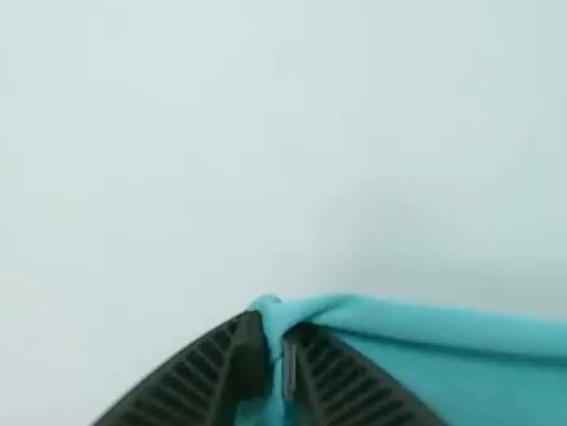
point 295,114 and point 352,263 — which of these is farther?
point 352,263

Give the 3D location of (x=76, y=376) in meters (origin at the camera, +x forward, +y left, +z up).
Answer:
(0.392, 0.146, -0.116)

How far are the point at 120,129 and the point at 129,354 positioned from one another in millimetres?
161

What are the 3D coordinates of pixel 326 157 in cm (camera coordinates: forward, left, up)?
(32.9, -2.5, 3.3)

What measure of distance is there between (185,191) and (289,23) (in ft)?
0.37

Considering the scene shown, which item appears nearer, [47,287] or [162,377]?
[162,377]

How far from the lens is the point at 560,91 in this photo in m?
0.31

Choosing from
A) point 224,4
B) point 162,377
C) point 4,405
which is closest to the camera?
point 162,377

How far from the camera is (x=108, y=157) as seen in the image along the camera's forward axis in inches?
12.74

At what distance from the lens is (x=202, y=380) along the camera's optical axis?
106 mm

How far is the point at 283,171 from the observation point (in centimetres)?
33.1

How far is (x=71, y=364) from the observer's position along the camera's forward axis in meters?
0.39

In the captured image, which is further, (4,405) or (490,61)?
(4,405)

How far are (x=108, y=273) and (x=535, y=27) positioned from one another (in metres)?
0.29

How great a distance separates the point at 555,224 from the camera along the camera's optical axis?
356 mm

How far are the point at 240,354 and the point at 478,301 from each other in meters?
0.31

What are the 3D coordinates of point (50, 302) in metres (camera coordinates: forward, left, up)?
(0.363, 0.151, -0.059)

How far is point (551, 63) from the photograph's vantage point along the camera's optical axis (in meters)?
0.30

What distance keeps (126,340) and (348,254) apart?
163 millimetres

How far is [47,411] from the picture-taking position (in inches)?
15.98

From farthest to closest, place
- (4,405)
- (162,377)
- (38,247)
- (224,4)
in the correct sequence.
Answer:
(4,405)
(38,247)
(224,4)
(162,377)

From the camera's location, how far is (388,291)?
376mm

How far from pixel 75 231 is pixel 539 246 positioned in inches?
11.74
